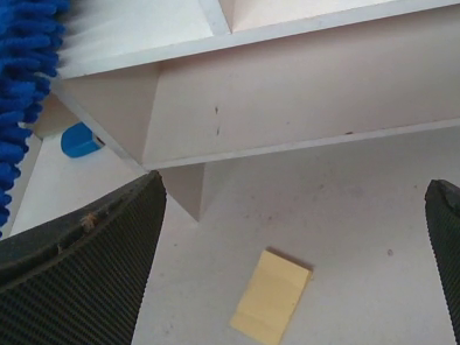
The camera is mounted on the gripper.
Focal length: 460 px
In this picture, how far from the camera is the yellow notepad?
(a) 66.1 cm
(b) 100.7 cm
(c) 43.4 cm
(d) 153.3 cm
(c) 43.4 cm
will need to grip the yellow notepad, how wide is it
(a) 8.8 cm
(b) 4.9 cm
(c) 15.8 cm
(b) 4.9 cm
Let me know the length of the yellow notepad.
(a) 4.2 cm
(b) 7.4 cm
(c) 13.2 cm
(d) 23.5 cm
(b) 7.4 cm
